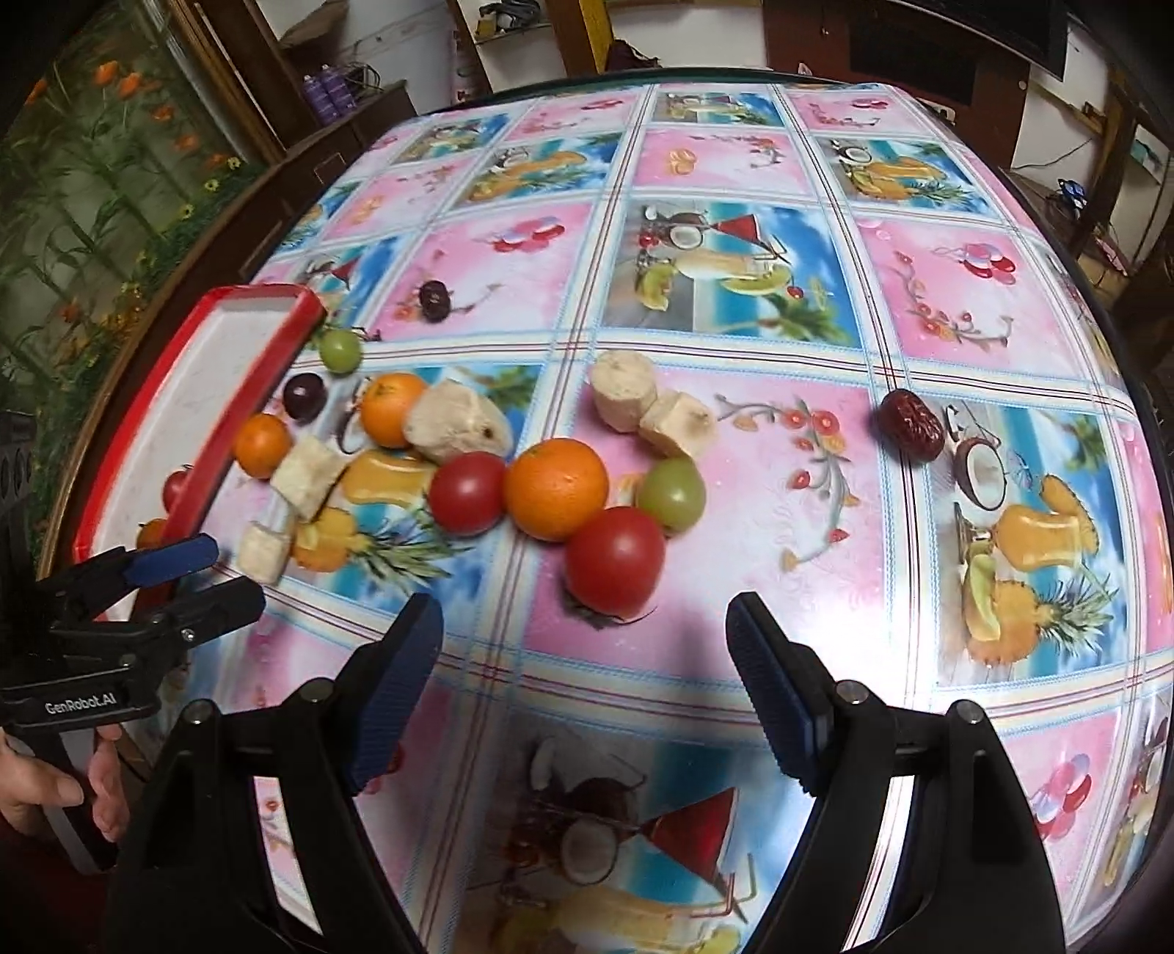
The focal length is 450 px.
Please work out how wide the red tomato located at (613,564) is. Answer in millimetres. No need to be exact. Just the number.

29

